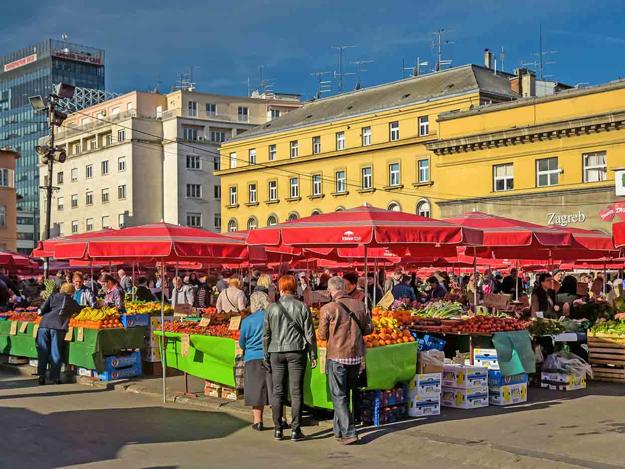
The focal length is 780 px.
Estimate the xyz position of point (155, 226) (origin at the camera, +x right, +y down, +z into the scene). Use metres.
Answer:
(-2.87, -0.14, 14.33)

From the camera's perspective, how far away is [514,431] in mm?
9425

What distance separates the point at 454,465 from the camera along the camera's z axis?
8230 millimetres

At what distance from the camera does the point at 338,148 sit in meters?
61.2

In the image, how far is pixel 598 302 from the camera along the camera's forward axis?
15469mm

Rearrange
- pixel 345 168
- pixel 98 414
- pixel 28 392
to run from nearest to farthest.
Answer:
pixel 98 414 → pixel 28 392 → pixel 345 168

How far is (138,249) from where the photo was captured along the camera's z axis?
13408 millimetres

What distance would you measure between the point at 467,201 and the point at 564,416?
3900 centimetres

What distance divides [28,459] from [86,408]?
11.6 feet

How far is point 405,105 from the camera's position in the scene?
2210 inches

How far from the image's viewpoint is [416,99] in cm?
5613

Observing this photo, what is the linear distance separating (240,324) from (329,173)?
50.9 meters

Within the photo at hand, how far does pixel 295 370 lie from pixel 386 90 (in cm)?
5380

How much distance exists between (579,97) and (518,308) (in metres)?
29.8

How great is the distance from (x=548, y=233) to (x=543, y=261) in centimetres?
1190

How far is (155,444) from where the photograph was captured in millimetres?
9438

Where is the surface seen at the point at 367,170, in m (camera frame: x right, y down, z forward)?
(4.14, -4.84, 58.90)

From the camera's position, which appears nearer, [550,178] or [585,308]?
[585,308]

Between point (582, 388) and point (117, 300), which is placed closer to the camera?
point (582, 388)

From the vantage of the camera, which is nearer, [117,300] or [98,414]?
[98,414]

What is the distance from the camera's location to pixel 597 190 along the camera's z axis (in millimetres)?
41967

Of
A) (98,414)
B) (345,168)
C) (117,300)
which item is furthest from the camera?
(345,168)

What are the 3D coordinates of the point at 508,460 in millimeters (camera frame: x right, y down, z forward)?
(2018, 2326, 8038)
